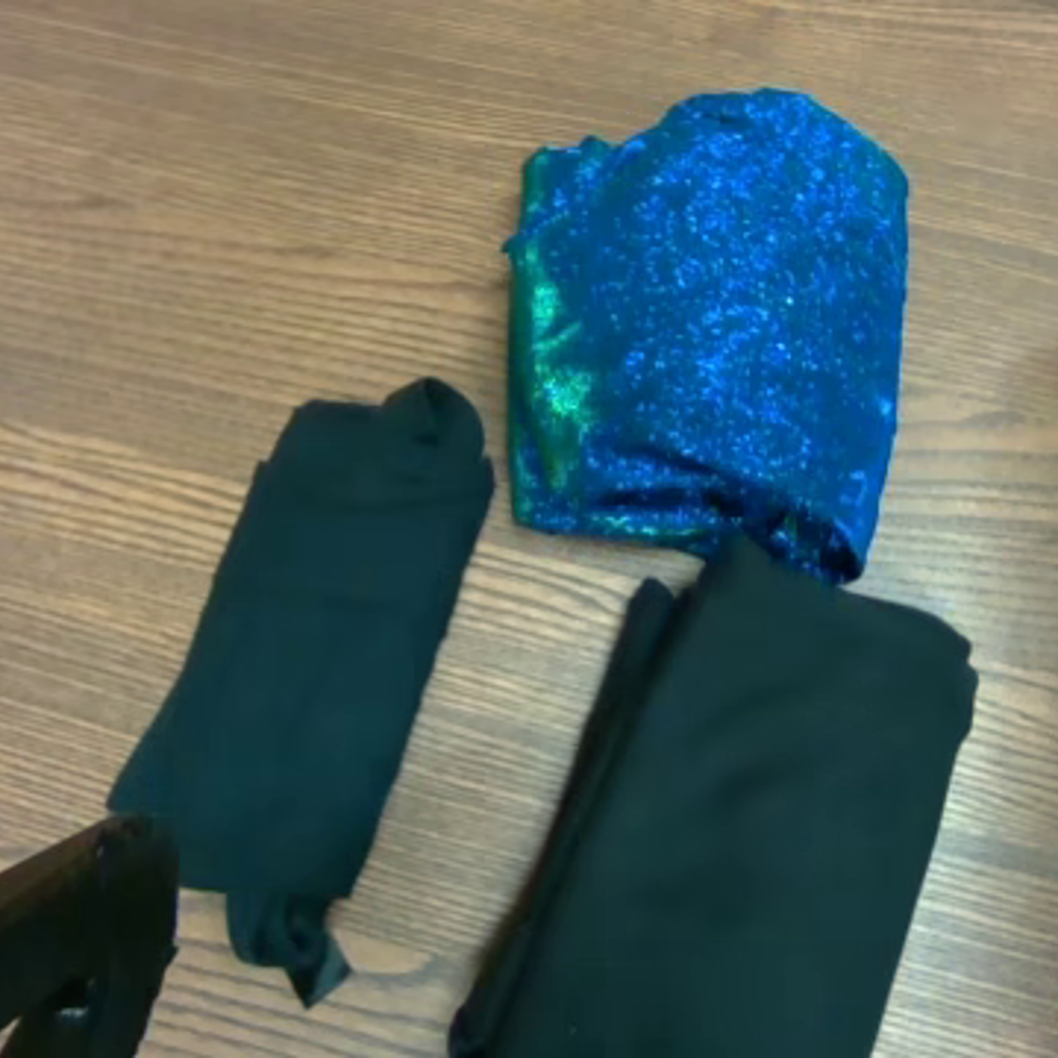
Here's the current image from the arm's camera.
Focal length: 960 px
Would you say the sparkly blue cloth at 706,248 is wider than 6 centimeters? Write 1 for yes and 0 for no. 1
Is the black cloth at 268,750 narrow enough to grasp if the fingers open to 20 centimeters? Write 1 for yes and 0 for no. 1
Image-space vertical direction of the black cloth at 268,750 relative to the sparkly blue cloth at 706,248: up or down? down
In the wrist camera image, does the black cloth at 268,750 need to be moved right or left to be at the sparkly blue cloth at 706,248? right
